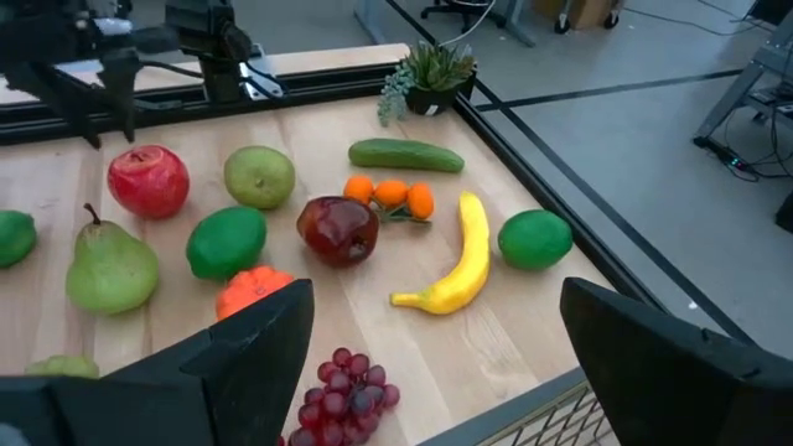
- In centimeters, how far is the lime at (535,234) from the fingertips along x, y and z, given camera axes x right, y down, z forward? Positive values mean it lies in that axis's positive direction from the fingertips.
= [14.0, -0.8, 32.7]
- how far is the dark red apple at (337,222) from the camera along each axis (x right, y down, z forward)? give three numbers in centimeters.
= [-6.2, -0.2, 40.7]
